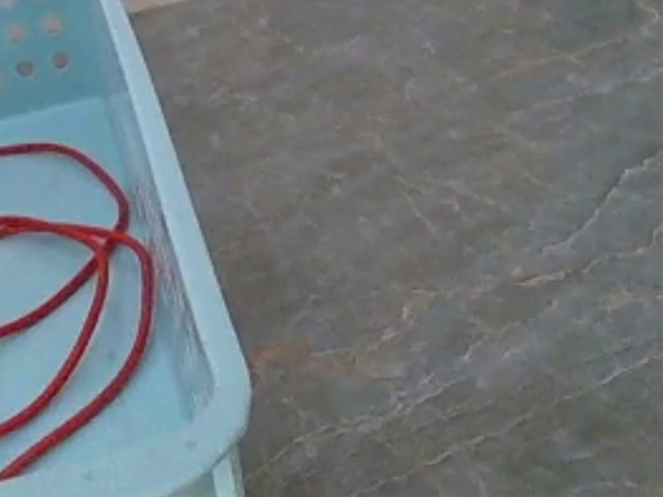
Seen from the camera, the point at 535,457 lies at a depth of 0.244 m.
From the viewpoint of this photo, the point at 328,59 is 0.414 m away.
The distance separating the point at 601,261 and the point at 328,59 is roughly 0.162 m.
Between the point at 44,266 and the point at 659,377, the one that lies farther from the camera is the point at 44,266.
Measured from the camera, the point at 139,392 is 0.262 m away.
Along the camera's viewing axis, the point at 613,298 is 0.285 m out.
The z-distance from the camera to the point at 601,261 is 0.299 m.
